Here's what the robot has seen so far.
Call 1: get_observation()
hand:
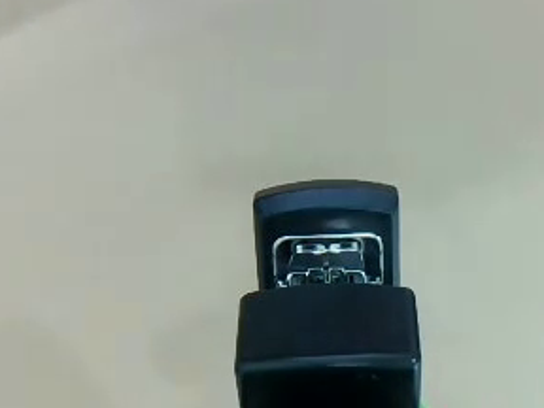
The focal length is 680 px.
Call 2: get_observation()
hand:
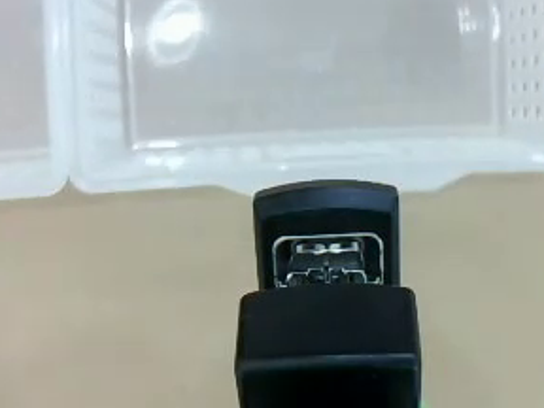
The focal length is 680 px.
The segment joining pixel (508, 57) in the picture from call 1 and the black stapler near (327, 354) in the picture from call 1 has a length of 13 in.
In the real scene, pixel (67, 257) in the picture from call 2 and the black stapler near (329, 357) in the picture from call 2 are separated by 11 in, point to point.
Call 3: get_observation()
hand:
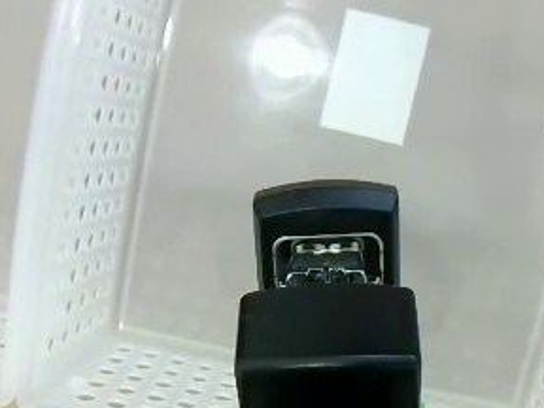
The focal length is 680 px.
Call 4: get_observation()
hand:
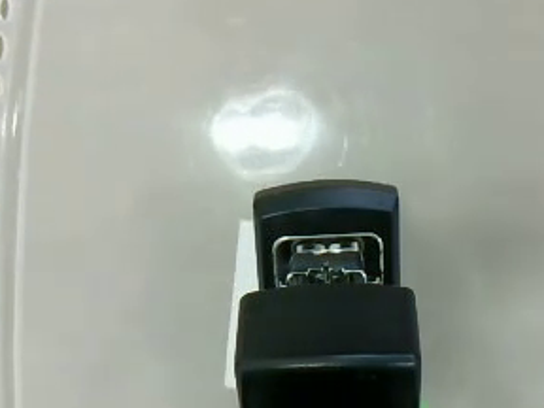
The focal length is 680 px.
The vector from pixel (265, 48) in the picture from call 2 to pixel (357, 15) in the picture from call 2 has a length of 2 in.
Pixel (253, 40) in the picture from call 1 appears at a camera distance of 14 in.
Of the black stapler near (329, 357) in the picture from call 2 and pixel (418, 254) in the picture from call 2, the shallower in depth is the black stapler near (329, 357) in the picture from call 2.
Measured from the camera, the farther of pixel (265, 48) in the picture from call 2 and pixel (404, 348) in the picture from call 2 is pixel (265, 48) in the picture from call 2.
